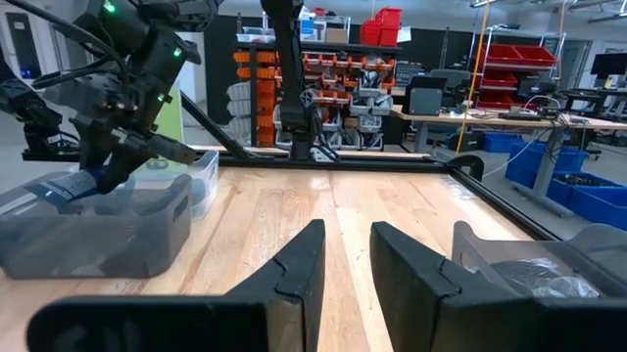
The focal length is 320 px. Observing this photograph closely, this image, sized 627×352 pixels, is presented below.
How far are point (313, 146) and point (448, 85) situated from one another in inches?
84.01

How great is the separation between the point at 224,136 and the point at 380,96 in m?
1.706

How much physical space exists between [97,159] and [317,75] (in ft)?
6.618

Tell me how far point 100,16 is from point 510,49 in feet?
13.752

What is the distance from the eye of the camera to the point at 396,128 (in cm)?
329.8

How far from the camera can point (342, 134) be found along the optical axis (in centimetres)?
233.9

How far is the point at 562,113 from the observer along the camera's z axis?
8.367 feet

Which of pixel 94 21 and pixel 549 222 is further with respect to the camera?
pixel 549 222

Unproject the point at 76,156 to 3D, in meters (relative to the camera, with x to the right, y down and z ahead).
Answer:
(-0.543, -0.048, 0.719)

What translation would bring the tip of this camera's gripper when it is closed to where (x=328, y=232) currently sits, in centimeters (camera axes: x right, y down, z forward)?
(1.0, 6.3, 36.6)

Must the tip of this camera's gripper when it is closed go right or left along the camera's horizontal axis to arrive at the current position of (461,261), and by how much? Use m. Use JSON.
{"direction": "right", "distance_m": 0.138}

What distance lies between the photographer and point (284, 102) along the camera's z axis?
0.696 m

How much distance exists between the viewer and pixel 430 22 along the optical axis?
3937mm

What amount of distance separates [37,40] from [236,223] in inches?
200.33

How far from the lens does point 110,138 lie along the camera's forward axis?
355 mm

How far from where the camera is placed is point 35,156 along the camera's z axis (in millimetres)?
710

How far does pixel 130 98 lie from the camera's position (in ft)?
1.123

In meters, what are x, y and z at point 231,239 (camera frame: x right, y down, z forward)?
(-0.115, 0.085, 0.440)

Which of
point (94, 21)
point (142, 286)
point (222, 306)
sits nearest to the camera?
point (222, 306)

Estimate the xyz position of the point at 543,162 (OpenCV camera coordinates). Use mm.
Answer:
(1964, -130, 2710)

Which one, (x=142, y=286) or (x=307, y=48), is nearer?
(x=142, y=286)

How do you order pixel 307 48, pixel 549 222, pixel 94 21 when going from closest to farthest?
pixel 94 21 < pixel 307 48 < pixel 549 222

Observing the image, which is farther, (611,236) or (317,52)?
(317,52)

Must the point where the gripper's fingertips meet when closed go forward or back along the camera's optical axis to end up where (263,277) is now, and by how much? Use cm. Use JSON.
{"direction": "back", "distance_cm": 4.3}

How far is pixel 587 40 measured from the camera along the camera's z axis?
4.192 metres

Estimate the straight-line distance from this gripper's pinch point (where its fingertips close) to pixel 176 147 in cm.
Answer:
30.8

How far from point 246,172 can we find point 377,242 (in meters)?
0.634
